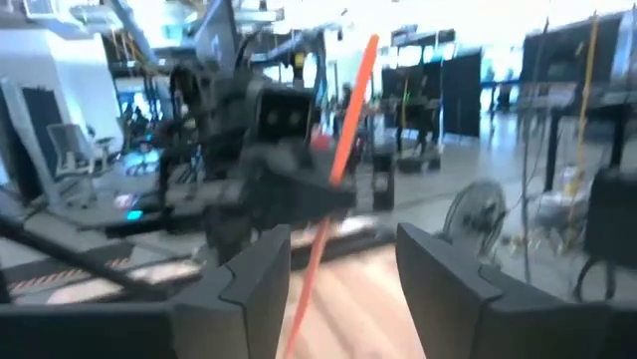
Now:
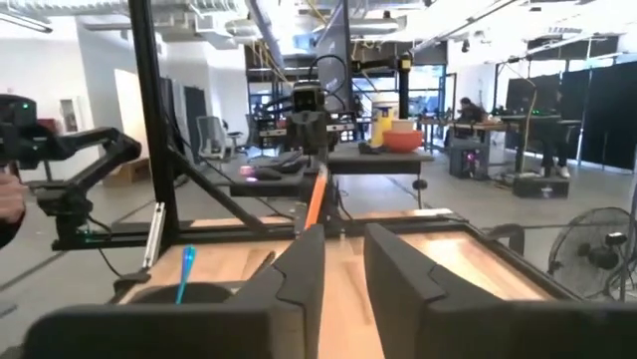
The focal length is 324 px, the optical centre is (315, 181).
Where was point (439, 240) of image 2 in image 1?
[371, 260]
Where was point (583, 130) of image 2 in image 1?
[443, 109]
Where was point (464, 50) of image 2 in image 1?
[339, 39]
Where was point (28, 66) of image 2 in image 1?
out of view
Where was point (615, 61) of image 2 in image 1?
[459, 50]
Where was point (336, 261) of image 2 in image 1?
hidden
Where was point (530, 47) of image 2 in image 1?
[393, 39]
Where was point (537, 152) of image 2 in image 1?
[413, 132]
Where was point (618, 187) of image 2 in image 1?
[473, 156]
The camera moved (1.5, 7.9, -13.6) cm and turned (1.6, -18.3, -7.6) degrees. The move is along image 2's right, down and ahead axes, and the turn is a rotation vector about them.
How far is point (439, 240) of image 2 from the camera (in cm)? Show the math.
In image 1: (371, 260)
Lens distortion: small
With the camera's turn undone = (371, 260) rotated by (-1.6, 18.3, 7.6) degrees = (475, 294)
Shift in y = 294 - 240 = 54 px
Pixels from centre = 294 - 181 = 113 px
Depth = (focal length * move down - pixels from centre * move ahead) / shift = (324 * 7.9 - 113 * (-13.6)) / 54 = (2559.6 - (-1536.8)) / 54 = 4096.4 / 54 = 75.9 cm
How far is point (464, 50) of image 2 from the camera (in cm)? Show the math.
In image 1: (339, 39)
Lens distortion: small
With the camera's turn undone = (339, 39) rotated by (-1.6, 18.3, 7.6) degrees = (468, 50)
Shift in x = 468 - 464 = 4 px, too small to triangulate
Depth by eye: about 510.2 cm
